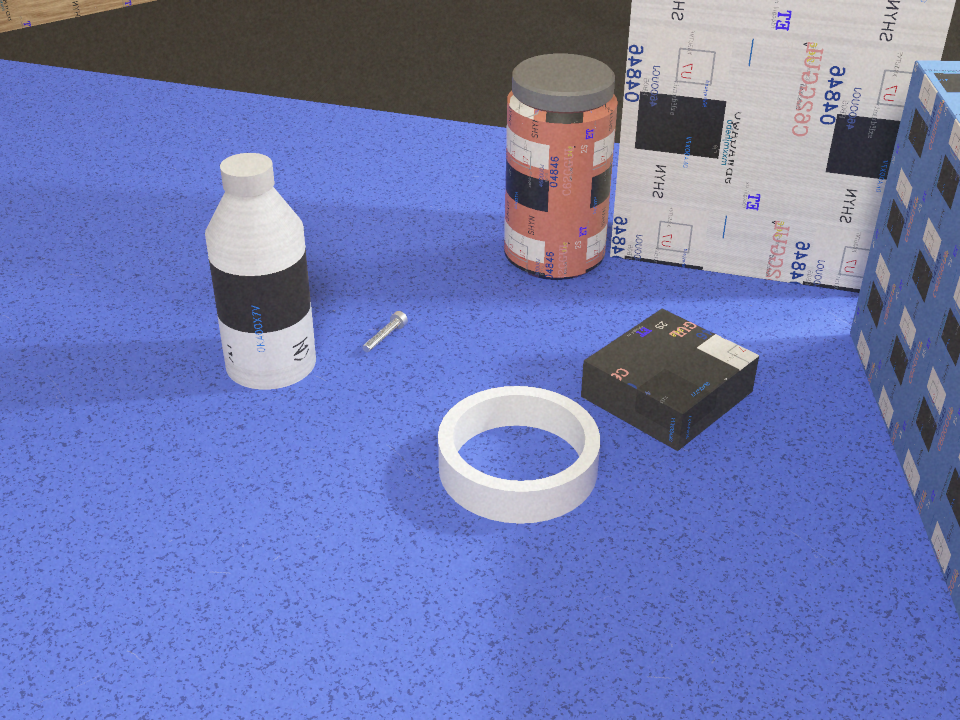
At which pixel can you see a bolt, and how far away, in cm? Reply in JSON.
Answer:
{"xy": [392, 325], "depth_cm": 78.5}

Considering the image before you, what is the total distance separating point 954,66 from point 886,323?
0.509 ft

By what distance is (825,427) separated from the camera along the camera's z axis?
0.714 metres

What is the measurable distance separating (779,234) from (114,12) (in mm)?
3021

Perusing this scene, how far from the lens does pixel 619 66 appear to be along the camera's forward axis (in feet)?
10.179

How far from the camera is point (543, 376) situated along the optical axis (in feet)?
2.471

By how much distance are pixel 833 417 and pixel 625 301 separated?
0.173 m

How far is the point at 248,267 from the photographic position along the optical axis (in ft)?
2.250

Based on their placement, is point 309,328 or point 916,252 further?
point 309,328

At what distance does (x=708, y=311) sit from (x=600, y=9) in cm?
282.2

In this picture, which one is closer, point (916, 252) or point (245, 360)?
point (916, 252)

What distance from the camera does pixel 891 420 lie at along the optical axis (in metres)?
0.703

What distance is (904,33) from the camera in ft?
2.368

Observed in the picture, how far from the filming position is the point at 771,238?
2.713 ft

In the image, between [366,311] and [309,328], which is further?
[366,311]

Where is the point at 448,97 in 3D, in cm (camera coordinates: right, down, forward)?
(-7.9, -66.2, 293.6)

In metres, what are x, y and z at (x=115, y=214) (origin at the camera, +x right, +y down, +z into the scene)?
(-0.287, -0.115, 0.918)

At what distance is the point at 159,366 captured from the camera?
75.9 cm
